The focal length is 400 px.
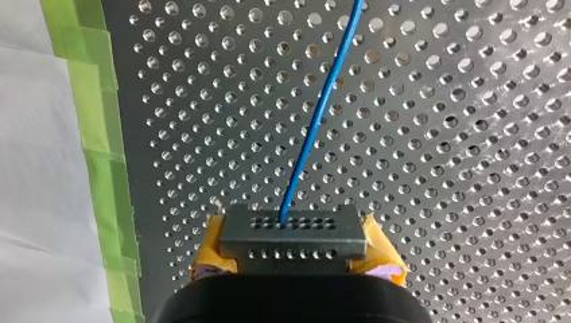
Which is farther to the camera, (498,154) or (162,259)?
(162,259)

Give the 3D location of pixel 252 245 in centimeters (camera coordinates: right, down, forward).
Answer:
(-1.0, 2.0, 11.3)

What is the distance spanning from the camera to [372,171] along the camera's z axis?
0.318 m

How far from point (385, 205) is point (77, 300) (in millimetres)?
394

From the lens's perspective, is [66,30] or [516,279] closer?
[66,30]

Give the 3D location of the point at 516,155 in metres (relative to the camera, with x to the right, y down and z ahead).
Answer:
(0.162, -0.012, 0.288)

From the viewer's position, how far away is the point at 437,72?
0.883 feet

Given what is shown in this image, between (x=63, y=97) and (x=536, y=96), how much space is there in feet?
1.172

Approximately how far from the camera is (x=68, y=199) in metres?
0.408

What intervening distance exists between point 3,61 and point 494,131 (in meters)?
0.387

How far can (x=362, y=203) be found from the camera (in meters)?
0.336

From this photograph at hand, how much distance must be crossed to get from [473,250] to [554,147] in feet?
0.343

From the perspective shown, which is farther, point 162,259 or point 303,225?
point 162,259

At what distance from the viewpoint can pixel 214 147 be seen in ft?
1.099

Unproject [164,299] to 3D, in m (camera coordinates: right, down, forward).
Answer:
(-0.137, 0.142, 0.455)

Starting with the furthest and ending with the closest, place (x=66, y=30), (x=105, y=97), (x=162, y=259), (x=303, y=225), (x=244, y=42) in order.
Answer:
(x=162, y=259), (x=105, y=97), (x=66, y=30), (x=244, y=42), (x=303, y=225)

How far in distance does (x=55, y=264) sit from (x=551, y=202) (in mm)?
500

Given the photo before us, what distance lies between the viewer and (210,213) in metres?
0.374

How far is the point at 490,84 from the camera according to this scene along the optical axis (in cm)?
26.7

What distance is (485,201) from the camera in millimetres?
314

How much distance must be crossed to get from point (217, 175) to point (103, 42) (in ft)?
0.441

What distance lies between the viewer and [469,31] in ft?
0.836

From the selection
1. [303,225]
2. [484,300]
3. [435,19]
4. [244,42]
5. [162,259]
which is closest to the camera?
[303,225]
